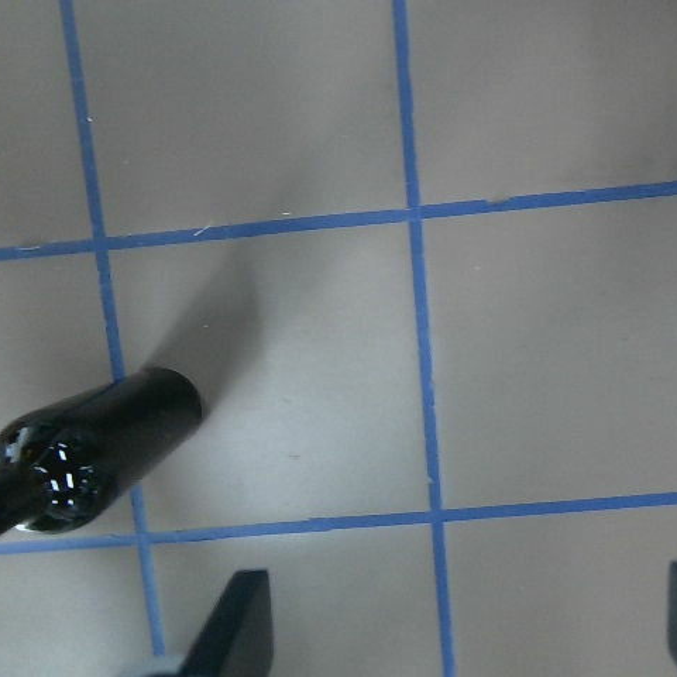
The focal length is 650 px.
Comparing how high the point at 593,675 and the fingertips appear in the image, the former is lower.
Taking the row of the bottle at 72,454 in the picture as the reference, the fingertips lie below it.
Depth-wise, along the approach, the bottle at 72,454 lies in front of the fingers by 19.2 centimetres.
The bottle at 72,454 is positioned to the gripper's left.
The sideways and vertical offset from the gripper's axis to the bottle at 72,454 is 19.9 centimetres to the left and 2.2 centimetres down.
